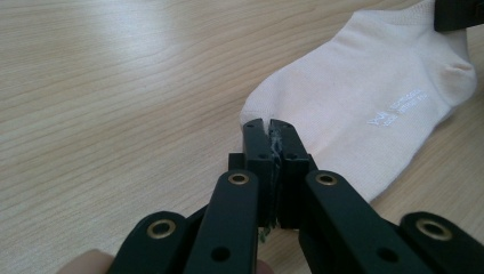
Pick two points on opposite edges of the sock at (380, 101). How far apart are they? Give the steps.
Physical size ~ 9.4 cm
Opposite edges: (321, 47), (423, 141)
Apparent size = sqrt((423 - 321)**2 + (141 - 47)**2) = 139 px
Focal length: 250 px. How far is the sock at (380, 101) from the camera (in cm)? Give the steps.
Distance = focal length * physical size / apparent size = 250 * 9.4 / 139 = 16.9 cm
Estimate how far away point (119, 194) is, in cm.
12.0
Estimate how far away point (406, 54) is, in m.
0.182
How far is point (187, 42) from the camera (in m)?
0.190
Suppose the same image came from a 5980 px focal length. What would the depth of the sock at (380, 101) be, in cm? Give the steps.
Distance = focal length * physical size / apparent size = 5980 * 9.4 / 139 = 404.4 cm
